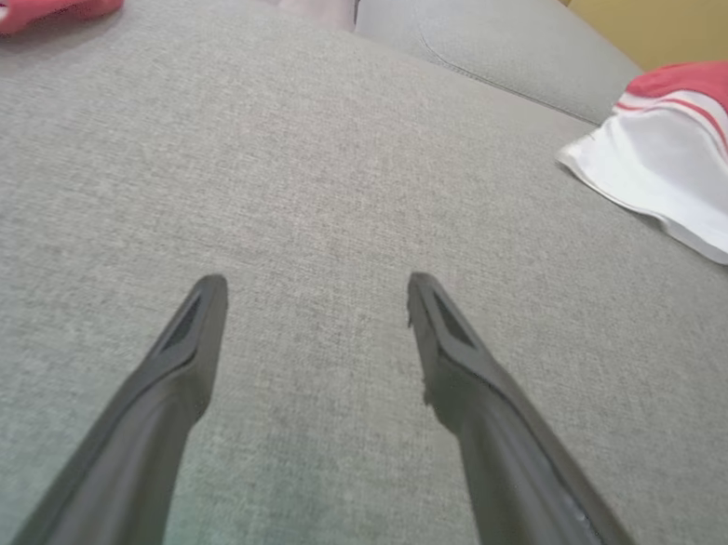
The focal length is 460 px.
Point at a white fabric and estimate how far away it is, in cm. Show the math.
Position in the image: (655, 160)
Endpoints: (662, 221), (727, 116)
Size in pixels = √((727 − 662)² + (221 − 116)²) = 123 px
Physical size ≈ 6.9 cm
Depth = focal length × physical size ÷ size in pixels = 460 × 6.9 ÷ 123 = 25.8 cm
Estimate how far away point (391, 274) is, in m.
0.172
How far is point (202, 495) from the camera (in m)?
0.110
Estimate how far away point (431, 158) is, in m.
0.238
